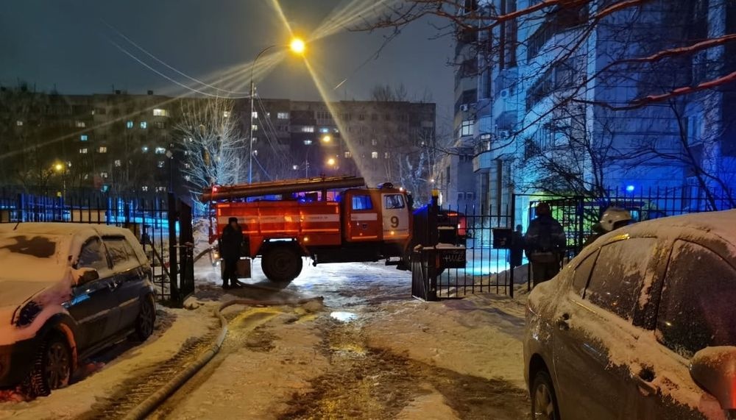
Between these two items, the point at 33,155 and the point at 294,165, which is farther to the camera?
the point at 294,165

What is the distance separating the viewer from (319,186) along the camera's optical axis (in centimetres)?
1498

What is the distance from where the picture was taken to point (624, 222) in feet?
20.3

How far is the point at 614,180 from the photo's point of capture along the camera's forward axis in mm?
17984

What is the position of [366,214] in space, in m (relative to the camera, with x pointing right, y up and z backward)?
(-0.03, -0.14, -14.96)

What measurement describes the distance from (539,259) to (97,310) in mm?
6943

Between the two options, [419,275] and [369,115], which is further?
[369,115]

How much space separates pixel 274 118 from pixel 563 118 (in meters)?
72.9

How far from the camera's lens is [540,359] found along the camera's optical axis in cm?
362

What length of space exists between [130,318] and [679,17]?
13955mm

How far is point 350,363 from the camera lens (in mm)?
5914

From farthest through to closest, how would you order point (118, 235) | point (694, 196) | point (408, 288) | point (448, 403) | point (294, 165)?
point (294, 165), point (694, 196), point (408, 288), point (118, 235), point (448, 403)

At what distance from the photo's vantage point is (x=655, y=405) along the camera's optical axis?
2.06 metres

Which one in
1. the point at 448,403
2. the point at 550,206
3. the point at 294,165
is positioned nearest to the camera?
the point at 448,403

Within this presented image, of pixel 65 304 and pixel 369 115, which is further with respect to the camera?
pixel 369 115

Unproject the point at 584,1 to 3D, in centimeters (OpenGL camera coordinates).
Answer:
(261, 251, -582)

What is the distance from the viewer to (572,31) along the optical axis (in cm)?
793

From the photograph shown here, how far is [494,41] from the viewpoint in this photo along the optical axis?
25.6 feet

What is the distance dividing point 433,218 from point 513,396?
427cm

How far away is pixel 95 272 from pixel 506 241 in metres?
7.49

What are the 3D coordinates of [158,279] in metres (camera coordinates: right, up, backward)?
(-4.97, -1.64, -11.49)

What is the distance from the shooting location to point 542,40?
20.9 m

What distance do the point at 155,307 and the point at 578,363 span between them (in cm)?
645
